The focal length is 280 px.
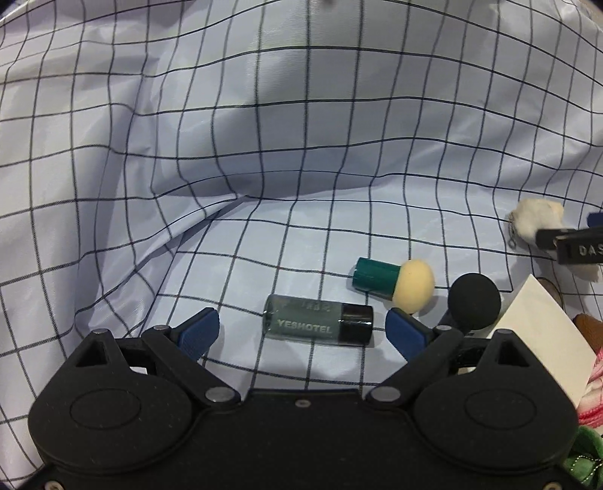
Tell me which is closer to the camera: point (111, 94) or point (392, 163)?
point (111, 94)

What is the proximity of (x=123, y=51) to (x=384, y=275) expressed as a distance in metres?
0.30

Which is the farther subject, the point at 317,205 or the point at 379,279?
the point at 317,205

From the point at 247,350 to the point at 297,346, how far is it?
0.03 meters

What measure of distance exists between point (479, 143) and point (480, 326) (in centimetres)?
18.6

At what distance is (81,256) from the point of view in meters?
0.15

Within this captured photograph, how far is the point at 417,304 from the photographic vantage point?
6.93 inches

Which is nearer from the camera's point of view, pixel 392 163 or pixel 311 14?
pixel 311 14

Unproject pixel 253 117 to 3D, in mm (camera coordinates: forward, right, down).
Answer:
(187, -37, -93)

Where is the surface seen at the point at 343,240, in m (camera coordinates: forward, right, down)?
(0.230, 0.032, -0.005)

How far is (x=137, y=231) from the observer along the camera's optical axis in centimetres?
20.8

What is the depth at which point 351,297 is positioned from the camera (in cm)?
20.1

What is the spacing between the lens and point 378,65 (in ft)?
0.56

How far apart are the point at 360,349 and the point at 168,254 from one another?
0.17 metres

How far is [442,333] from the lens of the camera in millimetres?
91

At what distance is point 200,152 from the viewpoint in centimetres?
20.5

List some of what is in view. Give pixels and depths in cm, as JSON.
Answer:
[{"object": "dark grid", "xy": [264, 151], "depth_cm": 21.3}, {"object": "teal handle", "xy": [394, 282], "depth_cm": 18.3}, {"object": "white card", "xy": [539, 332], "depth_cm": 12.1}, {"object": "lamb", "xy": [535, 219], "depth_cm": 19.6}, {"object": "small grey-green bottle", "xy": [319, 324], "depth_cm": 16.9}, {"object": "black round puff", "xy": [474, 300], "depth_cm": 14.6}]

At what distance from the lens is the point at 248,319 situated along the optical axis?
18.9 cm
